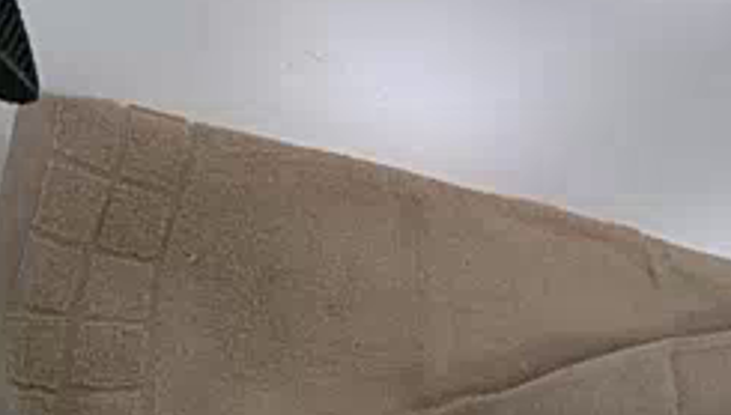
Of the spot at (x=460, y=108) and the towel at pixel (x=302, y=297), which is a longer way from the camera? the spot at (x=460, y=108)
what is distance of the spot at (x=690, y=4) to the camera ~650 mm
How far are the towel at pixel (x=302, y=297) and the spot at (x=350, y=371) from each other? ~42 mm
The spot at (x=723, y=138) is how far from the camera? ~607 mm
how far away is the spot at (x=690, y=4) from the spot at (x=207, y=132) ~536 mm
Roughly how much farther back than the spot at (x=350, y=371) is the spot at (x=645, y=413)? ~110 mm
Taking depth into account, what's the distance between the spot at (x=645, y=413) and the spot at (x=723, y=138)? ~301 mm
